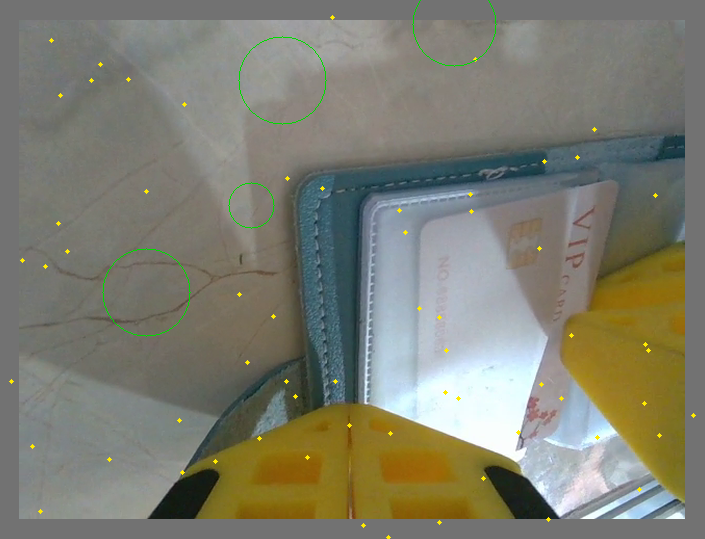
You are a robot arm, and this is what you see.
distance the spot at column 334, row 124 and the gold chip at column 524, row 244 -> Around 2.0 in.
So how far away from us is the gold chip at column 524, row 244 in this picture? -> Around 3.6 in.
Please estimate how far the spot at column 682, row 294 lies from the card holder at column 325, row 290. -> Around 3.4 in.
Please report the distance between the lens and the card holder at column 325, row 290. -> Around 3.2 in.
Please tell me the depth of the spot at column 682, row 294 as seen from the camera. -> Around 3.8 in.
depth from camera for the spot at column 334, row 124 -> Around 2.9 in.
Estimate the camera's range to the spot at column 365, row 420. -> Around 3.1 in.
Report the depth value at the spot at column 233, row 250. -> Around 3.0 in.
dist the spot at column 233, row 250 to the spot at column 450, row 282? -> Around 1.8 in.
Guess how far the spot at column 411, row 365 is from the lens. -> Around 3.7 in.
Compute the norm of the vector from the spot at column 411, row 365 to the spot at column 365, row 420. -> Around 0.8 in.
